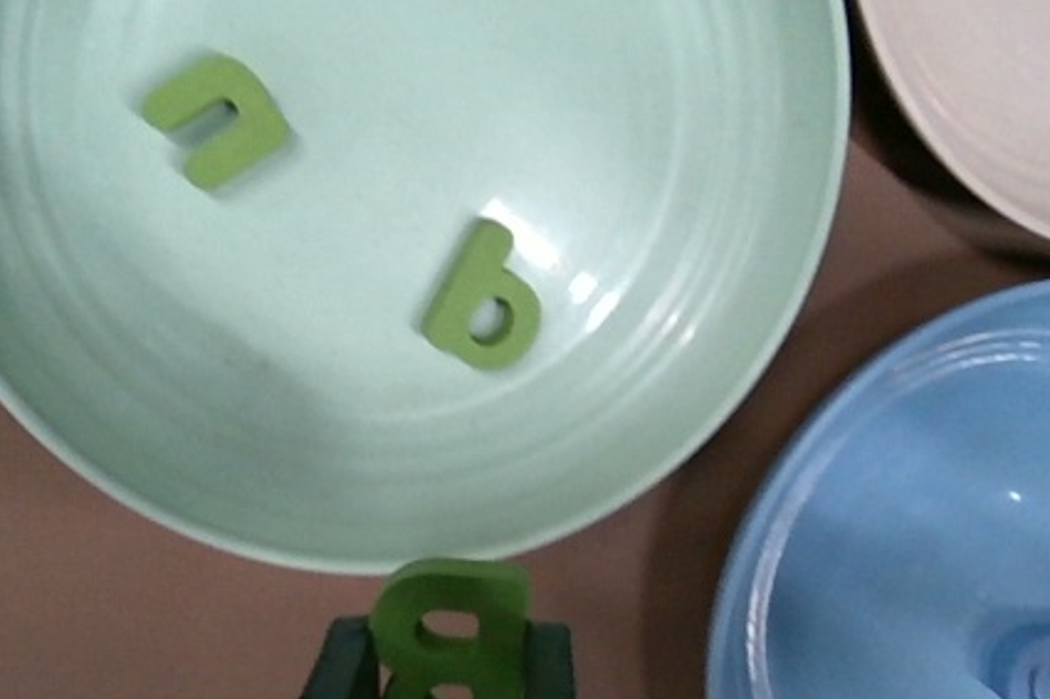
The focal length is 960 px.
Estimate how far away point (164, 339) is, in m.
0.211
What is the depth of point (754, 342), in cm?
22.5
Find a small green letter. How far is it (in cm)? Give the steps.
Location: (455, 690)
Opposite edges: (381, 658), (522, 665)
Apparent size = sqrt((522 - 381)^2 + (665 - 658)^2) = 141 px
Actual size: about 2.2 cm
Distance from the camera = focal length * actual size / apparent size = 960 * 2.2 / 141 = 15.0 cm
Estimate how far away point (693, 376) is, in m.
0.229
